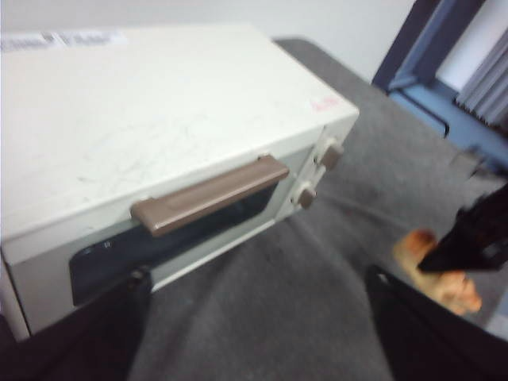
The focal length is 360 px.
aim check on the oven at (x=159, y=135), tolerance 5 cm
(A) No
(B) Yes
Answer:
A
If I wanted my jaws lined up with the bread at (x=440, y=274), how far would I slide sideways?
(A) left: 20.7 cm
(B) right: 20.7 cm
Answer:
B
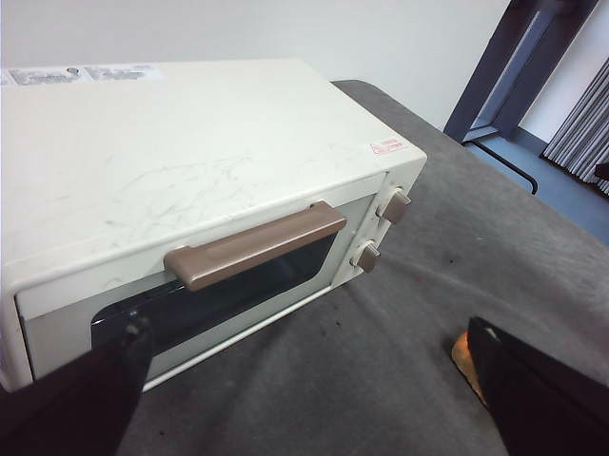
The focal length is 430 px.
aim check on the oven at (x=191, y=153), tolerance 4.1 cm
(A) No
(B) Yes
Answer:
A
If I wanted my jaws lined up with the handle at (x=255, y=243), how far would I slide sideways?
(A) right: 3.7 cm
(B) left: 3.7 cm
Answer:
B
